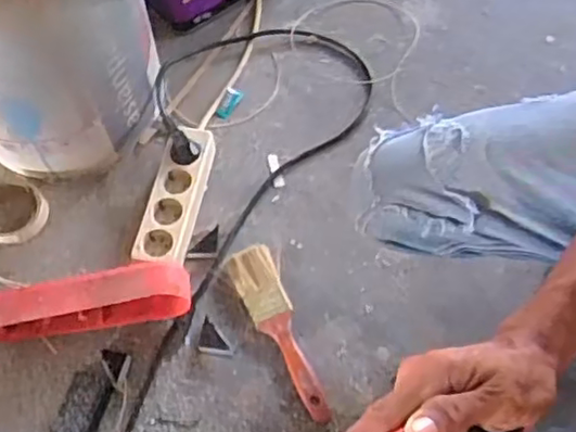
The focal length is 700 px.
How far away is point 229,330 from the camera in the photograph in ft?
2.614

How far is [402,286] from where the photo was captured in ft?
2.687

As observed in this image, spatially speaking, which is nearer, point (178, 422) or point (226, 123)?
point (178, 422)

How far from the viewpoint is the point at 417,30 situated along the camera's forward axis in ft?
3.244

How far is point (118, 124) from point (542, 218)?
52.6 centimetres

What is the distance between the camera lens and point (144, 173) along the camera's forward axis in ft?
2.991

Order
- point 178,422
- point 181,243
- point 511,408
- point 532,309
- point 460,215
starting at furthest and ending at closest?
point 181,243
point 178,422
point 460,215
point 532,309
point 511,408

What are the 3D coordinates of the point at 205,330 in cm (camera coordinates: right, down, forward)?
(-9.5, 13.1, 80.0)

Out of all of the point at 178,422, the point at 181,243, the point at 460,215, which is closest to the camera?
the point at 460,215

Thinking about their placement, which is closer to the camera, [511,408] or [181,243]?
[511,408]

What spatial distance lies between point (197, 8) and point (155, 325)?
47.4cm

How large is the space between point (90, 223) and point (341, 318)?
342 mm

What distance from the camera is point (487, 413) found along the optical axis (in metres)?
0.403

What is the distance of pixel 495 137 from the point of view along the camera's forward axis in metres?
0.624

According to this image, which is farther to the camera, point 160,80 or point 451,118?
point 160,80

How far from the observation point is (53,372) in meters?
0.788

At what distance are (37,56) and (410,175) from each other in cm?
40.4

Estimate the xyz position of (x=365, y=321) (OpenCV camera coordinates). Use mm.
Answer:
(88, 121, 803)

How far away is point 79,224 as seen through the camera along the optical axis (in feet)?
2.905

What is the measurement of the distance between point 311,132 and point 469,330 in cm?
32.7

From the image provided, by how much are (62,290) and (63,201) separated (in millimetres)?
169

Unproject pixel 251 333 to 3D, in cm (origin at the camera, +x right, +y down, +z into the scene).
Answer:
(-4.2, 13.4, 79.4)

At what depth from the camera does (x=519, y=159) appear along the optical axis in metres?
0.612
